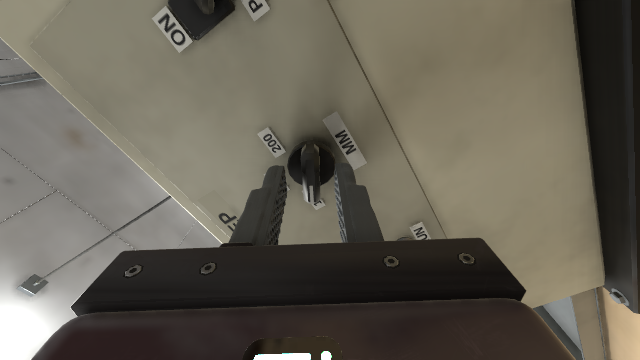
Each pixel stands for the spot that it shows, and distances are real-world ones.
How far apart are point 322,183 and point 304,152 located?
0.116ft

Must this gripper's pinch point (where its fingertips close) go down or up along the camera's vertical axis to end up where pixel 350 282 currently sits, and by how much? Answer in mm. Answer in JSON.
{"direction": "down", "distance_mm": 27}

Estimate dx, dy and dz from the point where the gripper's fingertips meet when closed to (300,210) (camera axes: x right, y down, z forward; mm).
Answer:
(-10, 26, 41)

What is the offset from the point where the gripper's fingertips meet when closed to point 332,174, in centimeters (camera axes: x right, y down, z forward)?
(1.5, -0.3, 1.4)

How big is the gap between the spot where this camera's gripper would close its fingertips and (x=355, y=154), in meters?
0.039

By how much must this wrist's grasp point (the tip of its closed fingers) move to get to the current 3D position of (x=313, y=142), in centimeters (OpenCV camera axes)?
(0.2, -2.4, 0.6)

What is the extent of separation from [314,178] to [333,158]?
2.5cm

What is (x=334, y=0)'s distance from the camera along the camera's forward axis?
139mm

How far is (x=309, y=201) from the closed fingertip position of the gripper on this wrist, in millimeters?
15

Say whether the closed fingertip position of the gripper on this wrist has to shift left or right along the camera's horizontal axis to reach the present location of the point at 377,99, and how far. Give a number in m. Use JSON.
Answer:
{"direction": "right", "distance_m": 0.043}

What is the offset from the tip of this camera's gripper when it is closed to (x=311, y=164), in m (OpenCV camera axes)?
(0.001, -0.008, -0.013)

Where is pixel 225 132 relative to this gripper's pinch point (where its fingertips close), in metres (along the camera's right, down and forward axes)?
(-0.058, -0.031, 0.009)

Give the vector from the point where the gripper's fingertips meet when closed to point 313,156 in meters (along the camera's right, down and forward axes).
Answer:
(0.002, -0.013, -0.014)

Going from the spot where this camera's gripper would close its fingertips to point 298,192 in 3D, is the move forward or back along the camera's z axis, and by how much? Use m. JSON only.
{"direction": "forward", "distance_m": 0.032}

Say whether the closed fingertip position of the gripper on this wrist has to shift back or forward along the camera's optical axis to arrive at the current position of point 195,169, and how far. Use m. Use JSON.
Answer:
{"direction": "forward", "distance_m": 0.022}

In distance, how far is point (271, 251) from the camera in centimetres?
7.5

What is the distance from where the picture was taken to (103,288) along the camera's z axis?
0.214 ft

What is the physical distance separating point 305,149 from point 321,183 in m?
0.034

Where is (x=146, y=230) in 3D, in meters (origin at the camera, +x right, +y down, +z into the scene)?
(-1.960, 0.571, 2.858)

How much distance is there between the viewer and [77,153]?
8.554 feet
